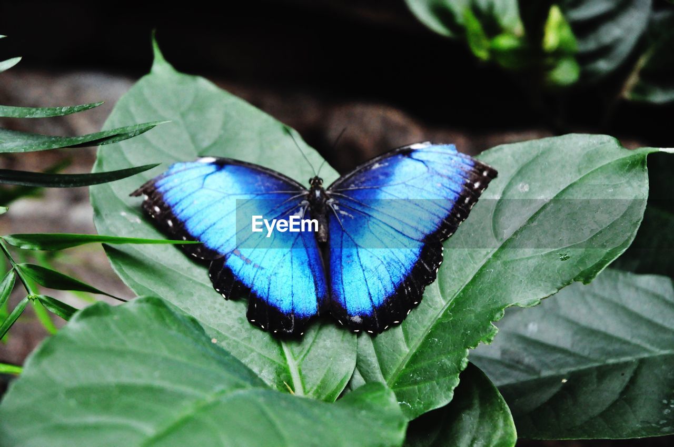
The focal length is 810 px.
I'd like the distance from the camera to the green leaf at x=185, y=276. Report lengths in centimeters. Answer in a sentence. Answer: The depth at the green leaf at x=185, y=276 is 24.7 centimeters.
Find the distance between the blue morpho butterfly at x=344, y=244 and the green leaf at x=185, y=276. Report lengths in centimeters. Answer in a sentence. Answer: Measured point to point, the blue morpho butterfly at x=344, y=244 and the green leaf at x=185, y=276 are 5.1 centimeters apart.
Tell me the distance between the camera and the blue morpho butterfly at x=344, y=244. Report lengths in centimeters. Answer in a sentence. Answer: The distance between the lens and the blue morpho butterfly at x=344, y=244 is 26.0 centimeters.
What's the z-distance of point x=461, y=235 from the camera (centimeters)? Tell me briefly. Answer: Point x=461, y=235 lies at roughly 24.5 centimeters from the camera.
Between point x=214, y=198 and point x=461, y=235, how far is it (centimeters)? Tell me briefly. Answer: The estimated distance from point x=214, y=198 to point x=461, y=235 is 8.0 centimeters.
